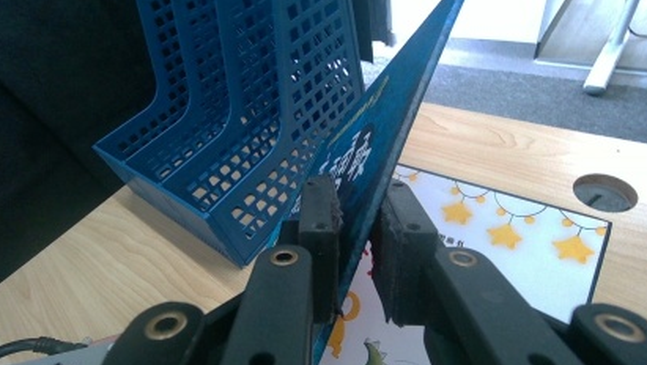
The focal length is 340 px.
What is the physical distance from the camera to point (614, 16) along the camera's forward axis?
65.17 inches

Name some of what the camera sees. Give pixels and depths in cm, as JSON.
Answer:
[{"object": "blue file rack", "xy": [251, 129], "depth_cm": 43.0}]

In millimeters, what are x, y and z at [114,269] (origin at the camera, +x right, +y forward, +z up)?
(-250, 404, -104)

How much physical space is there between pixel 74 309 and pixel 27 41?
3.052 ft

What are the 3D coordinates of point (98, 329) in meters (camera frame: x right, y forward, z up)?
(-0.234, 0.351, -0.153)

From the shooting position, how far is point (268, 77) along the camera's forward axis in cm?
42.0

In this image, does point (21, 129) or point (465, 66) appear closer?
point (21, 129)

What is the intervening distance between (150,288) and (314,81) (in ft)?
0.945

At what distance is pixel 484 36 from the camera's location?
5.528 ft

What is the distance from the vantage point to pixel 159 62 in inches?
18.90

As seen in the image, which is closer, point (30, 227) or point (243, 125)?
point (243, 125)

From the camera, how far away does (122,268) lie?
404 mm

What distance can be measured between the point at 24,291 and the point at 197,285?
23.7cm

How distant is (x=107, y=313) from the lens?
14.26 inches

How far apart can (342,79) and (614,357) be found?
0.373m

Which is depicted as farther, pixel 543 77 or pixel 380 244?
pixel 543 77

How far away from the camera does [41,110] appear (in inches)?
39.13

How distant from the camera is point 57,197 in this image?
3.574 feet
